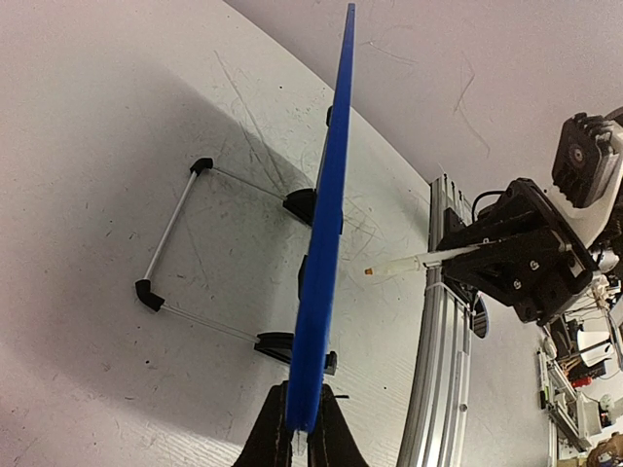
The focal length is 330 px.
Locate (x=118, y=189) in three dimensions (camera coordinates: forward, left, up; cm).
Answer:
(24.6, 15.4, 3.2)

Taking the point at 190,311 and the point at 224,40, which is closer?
the point at 190,311

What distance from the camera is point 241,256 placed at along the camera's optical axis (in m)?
0.293

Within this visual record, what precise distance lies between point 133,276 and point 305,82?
0.448m

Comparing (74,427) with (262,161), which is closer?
(74,427)

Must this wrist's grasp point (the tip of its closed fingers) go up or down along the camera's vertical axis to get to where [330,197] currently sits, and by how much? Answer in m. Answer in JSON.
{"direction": "up", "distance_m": 0.058}

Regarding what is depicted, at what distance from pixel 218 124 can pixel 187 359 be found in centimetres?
25.5

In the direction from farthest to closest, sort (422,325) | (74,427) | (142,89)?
(422,325) → (142,89) → (74,427)

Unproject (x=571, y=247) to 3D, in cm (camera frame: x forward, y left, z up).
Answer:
(17.4, -18.2, -1.4)

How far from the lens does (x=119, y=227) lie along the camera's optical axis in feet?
0.762

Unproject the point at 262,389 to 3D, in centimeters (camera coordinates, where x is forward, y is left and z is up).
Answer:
(24.0, 3.2, -12.8)

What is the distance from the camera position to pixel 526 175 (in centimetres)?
61.3

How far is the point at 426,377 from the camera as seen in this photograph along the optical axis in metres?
0.356

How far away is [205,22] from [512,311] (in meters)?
0.851

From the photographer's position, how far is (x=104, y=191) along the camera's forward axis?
237mm

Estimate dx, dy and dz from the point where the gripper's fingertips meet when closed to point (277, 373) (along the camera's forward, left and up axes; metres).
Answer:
(0.162, 0.021, -0.068)

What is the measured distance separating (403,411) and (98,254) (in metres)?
0.335

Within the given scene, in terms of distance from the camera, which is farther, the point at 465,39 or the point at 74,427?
the point at 465,39

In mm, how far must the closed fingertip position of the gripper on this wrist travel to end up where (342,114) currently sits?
87

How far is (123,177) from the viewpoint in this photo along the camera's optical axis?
0.831 feet

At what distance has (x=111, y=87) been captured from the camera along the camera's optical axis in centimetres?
28.6

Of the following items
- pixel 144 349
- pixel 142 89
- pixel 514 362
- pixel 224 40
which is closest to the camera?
pixel 144 349

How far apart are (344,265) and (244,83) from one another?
0.282 m

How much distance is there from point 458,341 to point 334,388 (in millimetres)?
243

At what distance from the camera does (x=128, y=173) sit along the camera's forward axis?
258mm

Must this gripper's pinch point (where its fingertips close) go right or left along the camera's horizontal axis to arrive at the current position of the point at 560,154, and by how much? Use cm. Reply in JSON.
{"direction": "right", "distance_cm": 16.0}

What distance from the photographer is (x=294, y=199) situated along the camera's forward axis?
35.4 centimetres
